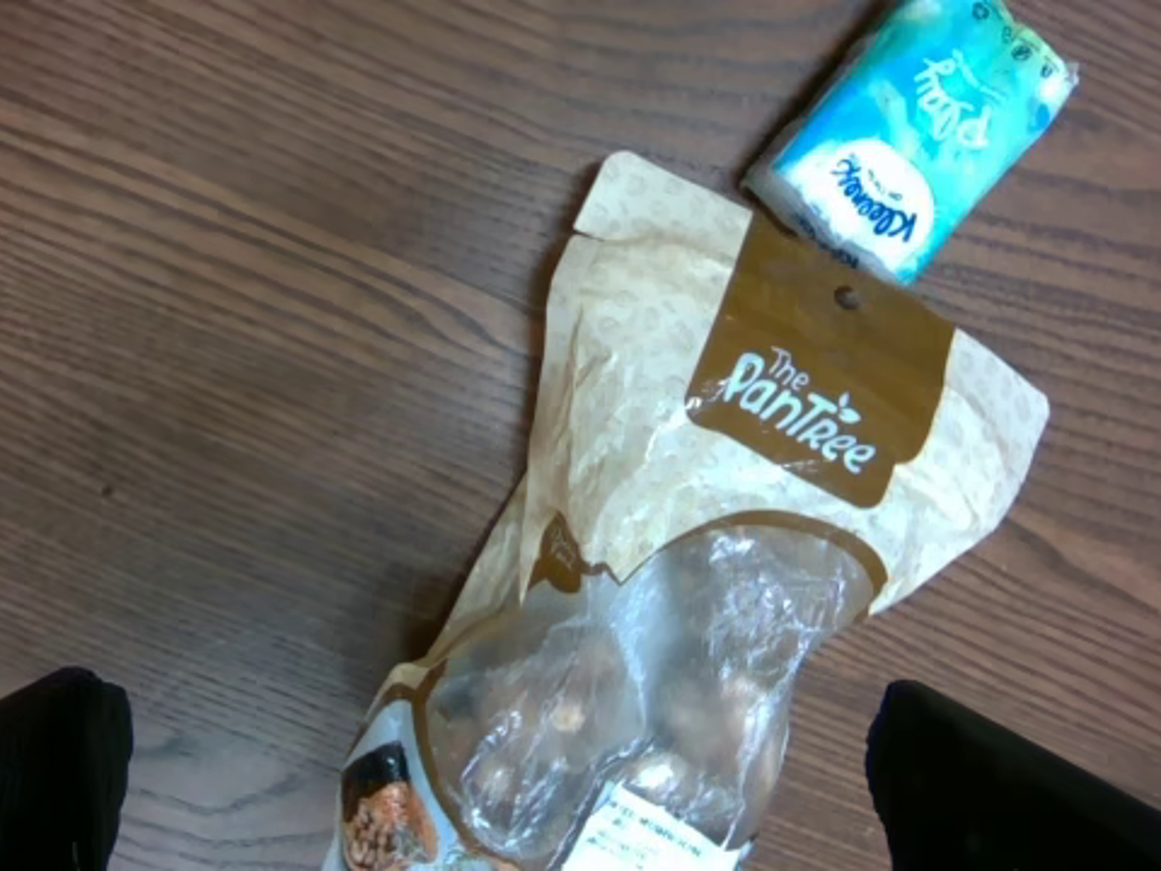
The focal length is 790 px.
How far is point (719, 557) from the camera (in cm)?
21.2
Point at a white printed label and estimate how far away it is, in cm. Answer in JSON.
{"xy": [620, 826], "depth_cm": 21.4}
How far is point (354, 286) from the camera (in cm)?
23.3
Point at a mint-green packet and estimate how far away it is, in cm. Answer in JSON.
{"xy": [942, 100], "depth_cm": 20.7}
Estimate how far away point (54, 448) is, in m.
0.233
